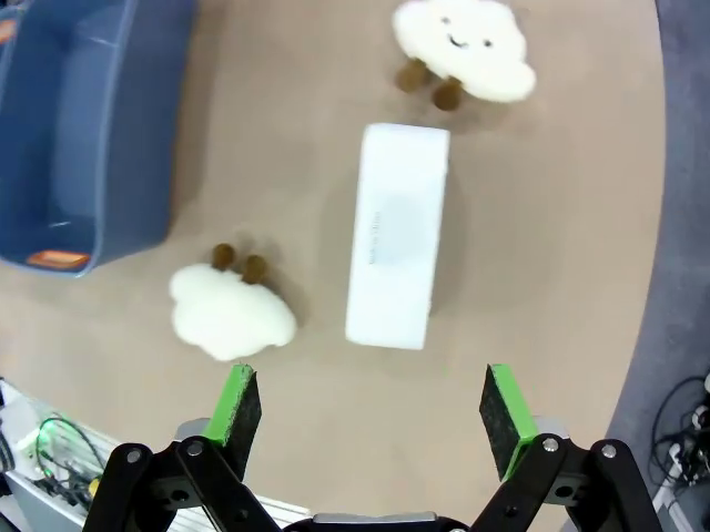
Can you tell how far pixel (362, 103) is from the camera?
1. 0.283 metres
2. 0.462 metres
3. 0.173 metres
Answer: 1
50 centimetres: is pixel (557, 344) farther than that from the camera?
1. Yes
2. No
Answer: 2
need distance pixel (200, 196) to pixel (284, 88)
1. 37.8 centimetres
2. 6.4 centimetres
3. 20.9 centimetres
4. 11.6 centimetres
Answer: 4
